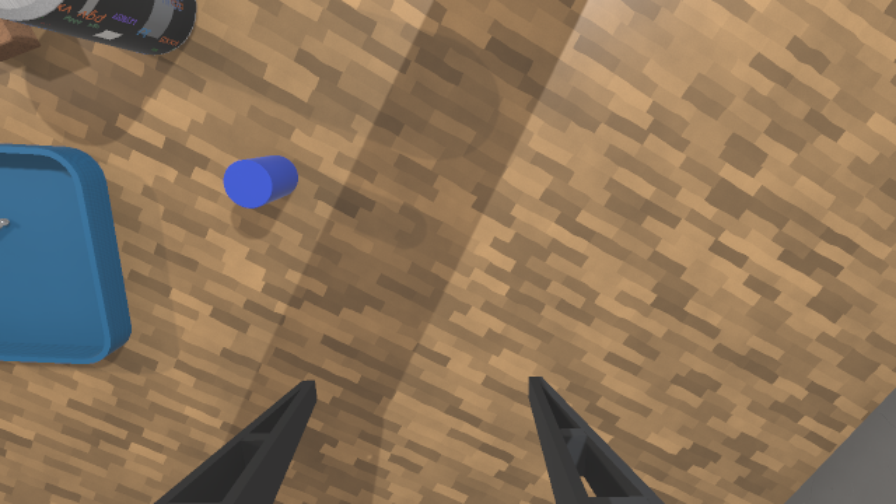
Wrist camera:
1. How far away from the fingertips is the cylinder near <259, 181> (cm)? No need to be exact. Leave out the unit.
22
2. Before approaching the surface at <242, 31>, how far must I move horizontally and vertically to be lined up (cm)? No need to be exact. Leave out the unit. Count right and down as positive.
-14, -15
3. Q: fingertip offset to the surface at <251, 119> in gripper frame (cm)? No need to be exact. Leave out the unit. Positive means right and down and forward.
-14, -9, 23
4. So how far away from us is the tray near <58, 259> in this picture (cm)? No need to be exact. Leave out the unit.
35
